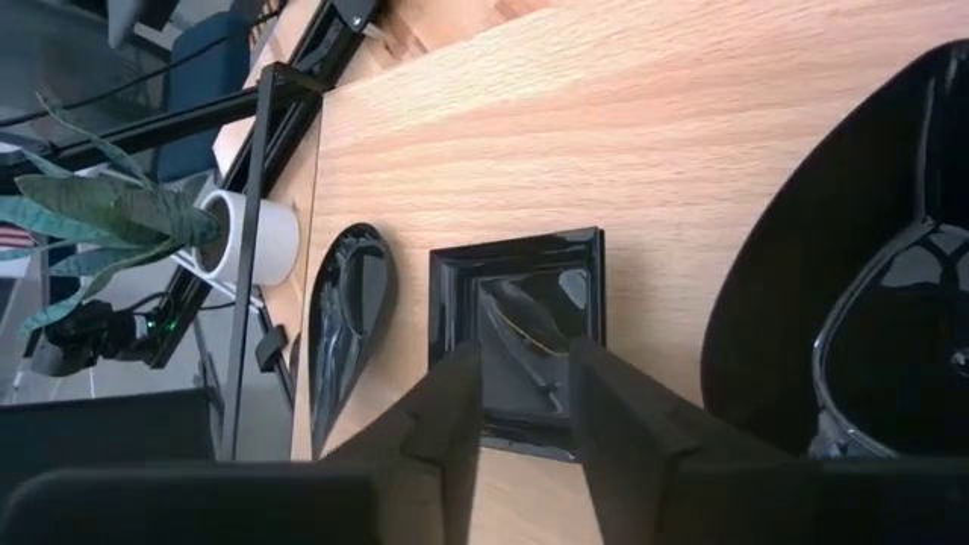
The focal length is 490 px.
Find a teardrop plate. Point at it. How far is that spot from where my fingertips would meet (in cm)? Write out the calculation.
Where the fingertips would meet: at (527, 360), depth ~ 10.9 cm
Teardrop plate: at (345, 324), depth ~ 20.2 cm
Ahead = object depth - fingertip depth = 20.2 - 10.9 = 9.3 cm
Right of the fingertips ~ -6.5 cm
Down from the fingertips ~ 0.1 cm
Total distance = sqrt(ahead**2 + right**2 + down**2) = sqrt(9.3**2 + (-6.5)**2 + 0.1**2) = 11.3 cm
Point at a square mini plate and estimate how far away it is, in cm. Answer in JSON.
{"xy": [523, 336], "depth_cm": 14.8}
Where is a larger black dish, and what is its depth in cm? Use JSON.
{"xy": [863, 288], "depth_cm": 10.0}
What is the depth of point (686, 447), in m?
0.06
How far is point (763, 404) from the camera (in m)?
0.10
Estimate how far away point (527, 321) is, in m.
0.15
